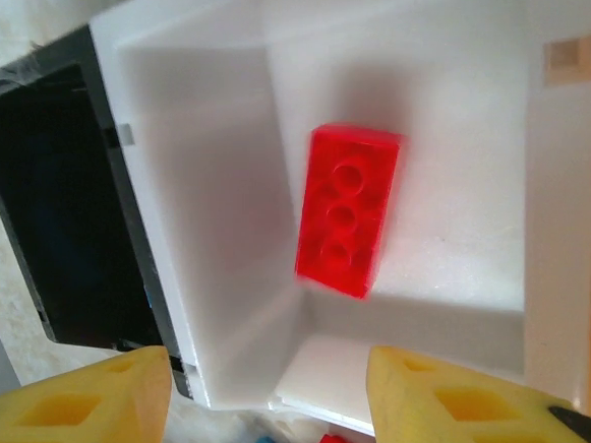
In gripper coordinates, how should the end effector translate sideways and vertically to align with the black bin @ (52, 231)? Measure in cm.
left by 11.9 centimeters, down by 3.2 centimeters
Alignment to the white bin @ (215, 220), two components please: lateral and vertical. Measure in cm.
left by 1.9 centimeters, up by 0.4 centimeters
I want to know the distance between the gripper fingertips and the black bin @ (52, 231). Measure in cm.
approximately 17.7 centimeters
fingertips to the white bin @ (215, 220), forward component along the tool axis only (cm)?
approximately 6.7 centimeters
